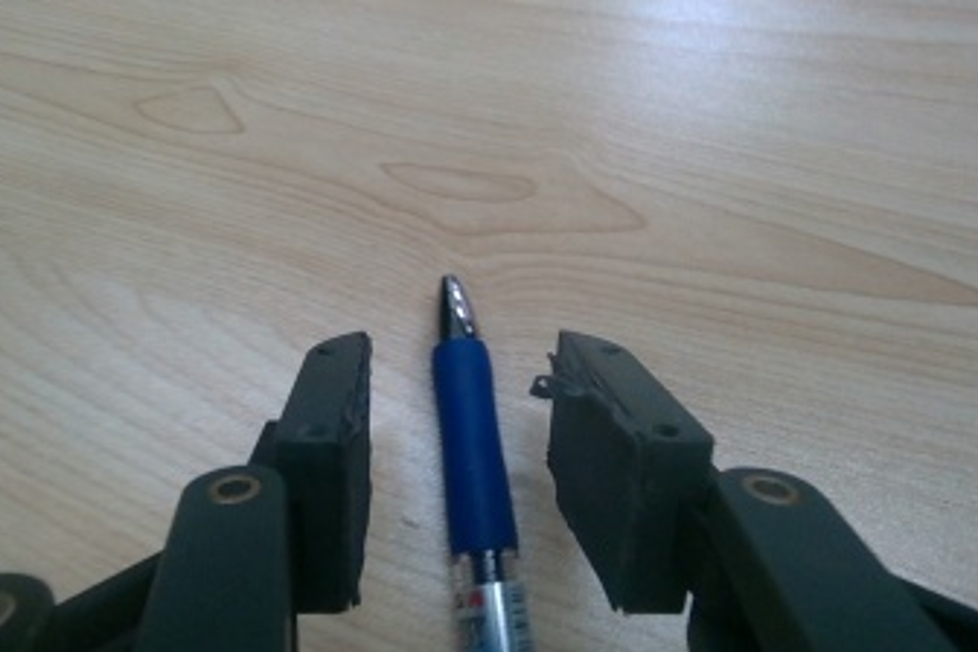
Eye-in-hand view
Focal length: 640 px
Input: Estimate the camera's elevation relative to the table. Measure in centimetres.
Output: 11.9 cm.
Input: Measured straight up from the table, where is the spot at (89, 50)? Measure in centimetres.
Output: 0.0 cm.
